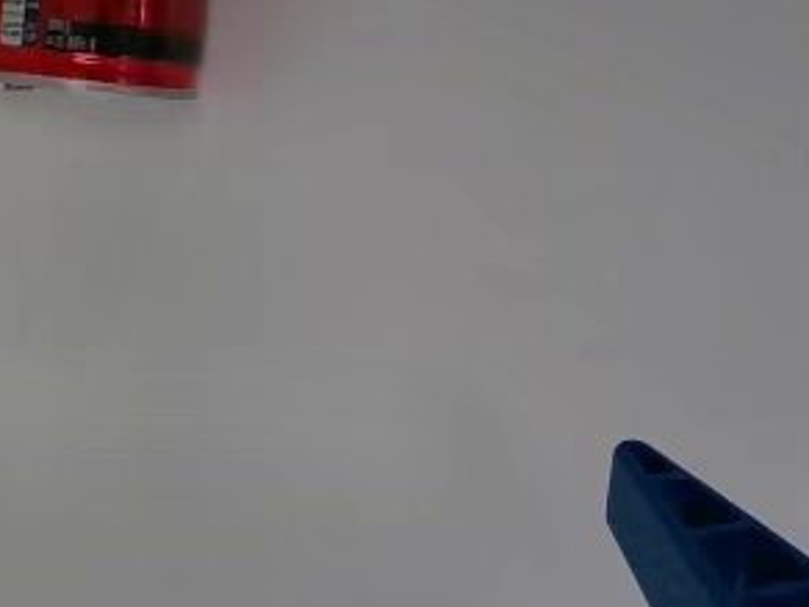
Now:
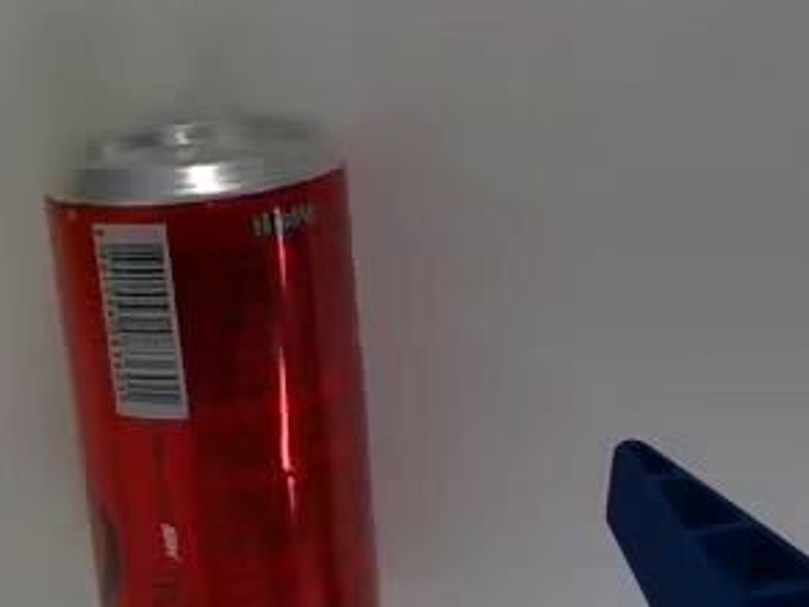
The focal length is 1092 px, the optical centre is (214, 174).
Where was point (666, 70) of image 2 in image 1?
out of view
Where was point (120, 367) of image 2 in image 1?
out of view
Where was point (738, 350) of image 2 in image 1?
out of view
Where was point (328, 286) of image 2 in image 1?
out of view
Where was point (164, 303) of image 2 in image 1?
out of view
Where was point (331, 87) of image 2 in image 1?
out of view
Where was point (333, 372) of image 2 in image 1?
out of view
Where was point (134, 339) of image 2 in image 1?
out of view
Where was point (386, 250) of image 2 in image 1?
out of view
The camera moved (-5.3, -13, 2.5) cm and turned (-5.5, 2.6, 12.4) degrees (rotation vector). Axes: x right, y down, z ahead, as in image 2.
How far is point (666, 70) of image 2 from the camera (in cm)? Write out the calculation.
In image 1: out of view, so can't triangulate
Depth ≈ 19.2 cm
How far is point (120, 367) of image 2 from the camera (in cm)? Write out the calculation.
In image 1: out of view, so can't triangulate
Depth ≈ 17.6 cm
